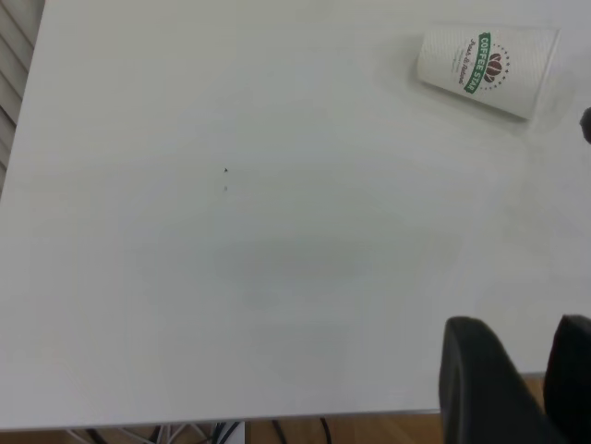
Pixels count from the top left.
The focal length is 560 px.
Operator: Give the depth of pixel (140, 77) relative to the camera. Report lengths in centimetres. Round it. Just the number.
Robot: 61
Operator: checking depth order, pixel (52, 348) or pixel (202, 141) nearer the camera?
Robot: pixel (52, 348)
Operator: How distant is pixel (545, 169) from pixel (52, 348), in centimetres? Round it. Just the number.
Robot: 47
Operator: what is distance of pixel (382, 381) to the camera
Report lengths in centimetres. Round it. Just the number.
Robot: 46
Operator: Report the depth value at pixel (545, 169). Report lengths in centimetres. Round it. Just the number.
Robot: 54
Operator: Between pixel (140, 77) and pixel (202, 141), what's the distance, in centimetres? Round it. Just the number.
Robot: 11
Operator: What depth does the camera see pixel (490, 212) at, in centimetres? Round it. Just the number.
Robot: 52
